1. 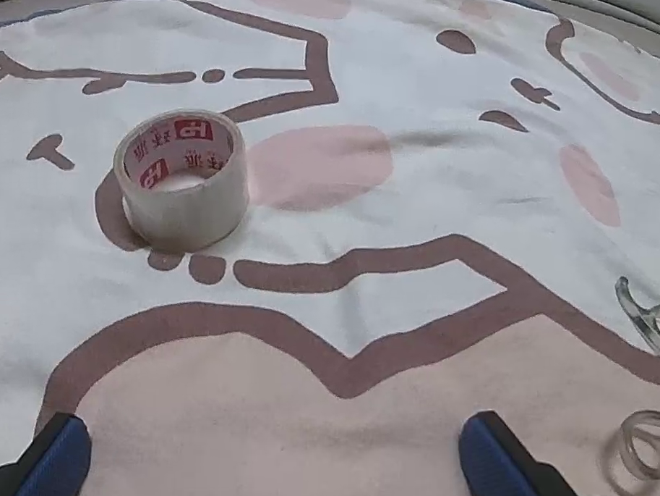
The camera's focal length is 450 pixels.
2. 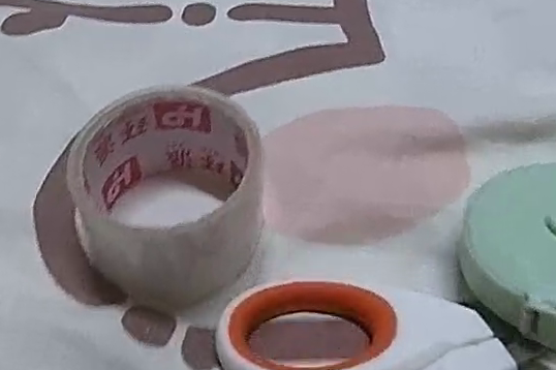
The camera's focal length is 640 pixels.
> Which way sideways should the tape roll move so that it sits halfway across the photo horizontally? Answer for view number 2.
right
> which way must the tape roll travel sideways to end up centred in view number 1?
right
